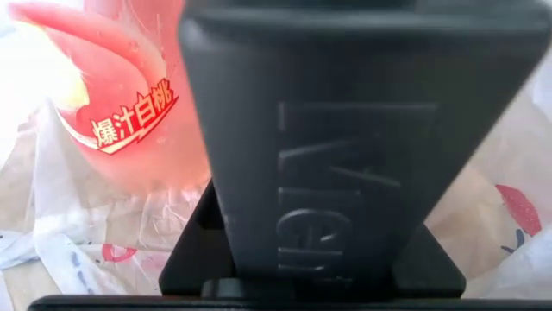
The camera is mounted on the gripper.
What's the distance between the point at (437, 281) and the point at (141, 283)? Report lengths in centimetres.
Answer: 9.6 cm
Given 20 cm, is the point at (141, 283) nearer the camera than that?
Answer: yes
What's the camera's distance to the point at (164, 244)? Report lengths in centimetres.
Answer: 11.1 cm
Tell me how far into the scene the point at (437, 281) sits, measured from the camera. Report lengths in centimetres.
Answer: 6.6 cm
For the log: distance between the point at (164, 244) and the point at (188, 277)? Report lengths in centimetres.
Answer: 5.0 cm
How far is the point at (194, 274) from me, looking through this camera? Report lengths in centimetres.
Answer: 6.8 cm
